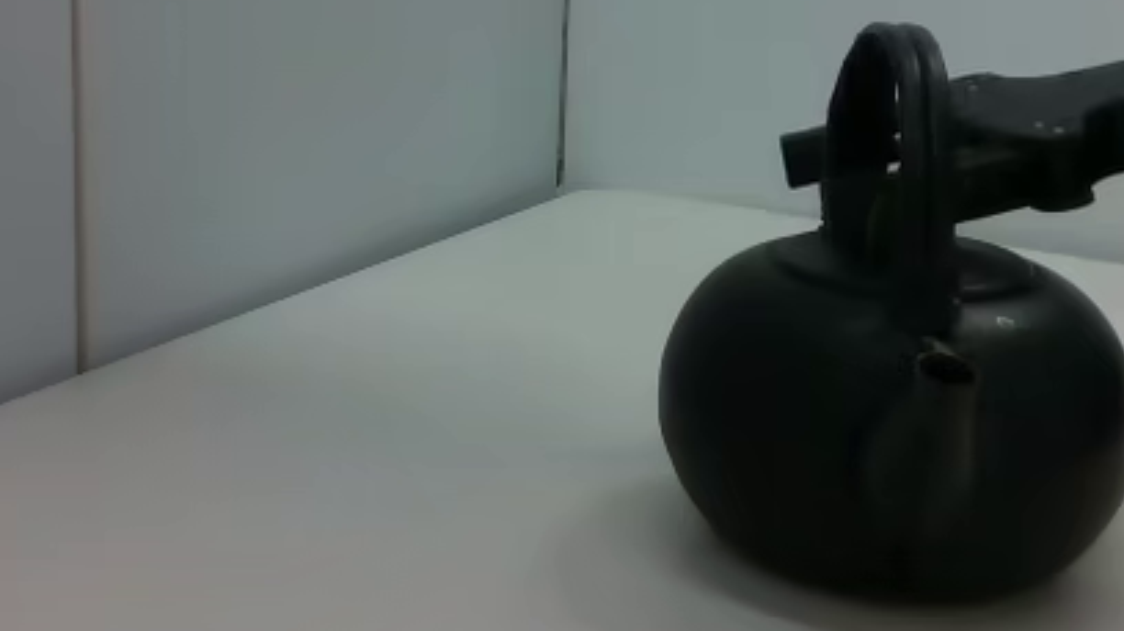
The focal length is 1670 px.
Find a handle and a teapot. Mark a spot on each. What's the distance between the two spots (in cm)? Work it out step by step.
Handle: at (888, 92), depth ≈ 49.8 cm
Teapot: at (902, 406), depth ≈ 43.0 cm
Difference in the image plane ≈ 8.3 cm
Depth difference = 49.8 − 43.0 = 6.8 cm
Straight-line distance = √(difference in the image plane² + depth difference²) = √(8.3² + 6.8²) = 10.7 cm
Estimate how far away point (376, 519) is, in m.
0.519
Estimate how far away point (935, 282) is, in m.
0.444
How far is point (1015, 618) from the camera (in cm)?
45.9
